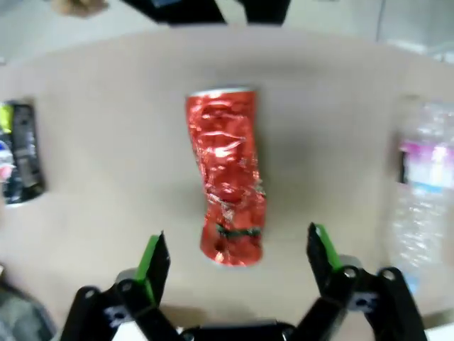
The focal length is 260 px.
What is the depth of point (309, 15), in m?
0.828
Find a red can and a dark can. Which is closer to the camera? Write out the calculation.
Red can: at (227, 188), depth ≈ 15.6 cm
Dark can: at (18, 153), depth ≈ 19.3 cm
Compare the depths: 15.6 < 19.3
Answer: red can
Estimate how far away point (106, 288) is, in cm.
24.3
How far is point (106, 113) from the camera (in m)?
0.204
